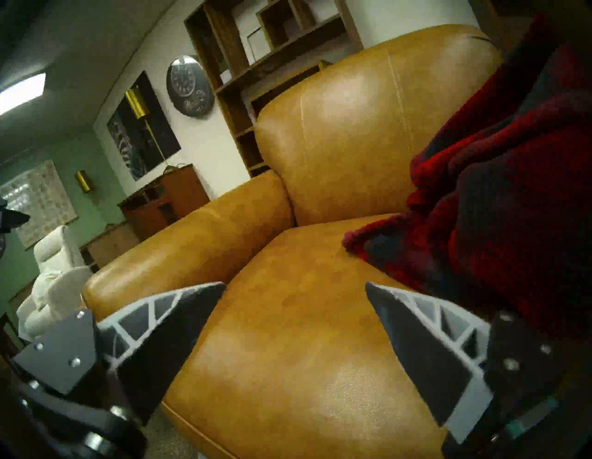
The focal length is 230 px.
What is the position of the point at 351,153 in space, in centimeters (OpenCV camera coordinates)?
(15.5, -18.8, 58.3)

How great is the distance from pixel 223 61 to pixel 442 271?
2089 millimetres

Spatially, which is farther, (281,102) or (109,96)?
(109,96)

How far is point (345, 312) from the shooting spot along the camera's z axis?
0.945 feet

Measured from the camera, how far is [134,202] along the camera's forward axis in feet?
10.81

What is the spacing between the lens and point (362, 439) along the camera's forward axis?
0.16m

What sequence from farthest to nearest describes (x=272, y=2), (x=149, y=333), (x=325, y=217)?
1. (x=272, y=2)
2. (x=325, y=217)
3. (x=149, y=333)

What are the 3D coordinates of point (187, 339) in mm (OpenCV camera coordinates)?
(-40, 44, 81)

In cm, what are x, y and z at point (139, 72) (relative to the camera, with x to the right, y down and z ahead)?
(-186.5, -186.8, 232.7)

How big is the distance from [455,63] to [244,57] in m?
1.71

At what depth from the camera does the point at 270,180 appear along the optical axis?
782mm

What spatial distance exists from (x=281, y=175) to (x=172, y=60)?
2.34 m

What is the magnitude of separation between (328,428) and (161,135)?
3.29 meters

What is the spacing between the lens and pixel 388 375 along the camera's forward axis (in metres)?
0.20

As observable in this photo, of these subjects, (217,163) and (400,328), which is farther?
(217,163)

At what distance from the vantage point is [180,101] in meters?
2.17

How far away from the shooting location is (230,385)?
0.27 m

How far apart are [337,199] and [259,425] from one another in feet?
1.74

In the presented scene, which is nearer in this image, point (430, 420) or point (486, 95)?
point (430, 420)

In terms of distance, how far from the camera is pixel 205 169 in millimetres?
2624

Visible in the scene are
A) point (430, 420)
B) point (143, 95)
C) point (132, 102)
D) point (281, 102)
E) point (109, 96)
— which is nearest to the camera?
point (430, 420)

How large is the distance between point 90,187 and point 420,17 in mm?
4917

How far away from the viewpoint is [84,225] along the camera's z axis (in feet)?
11.10
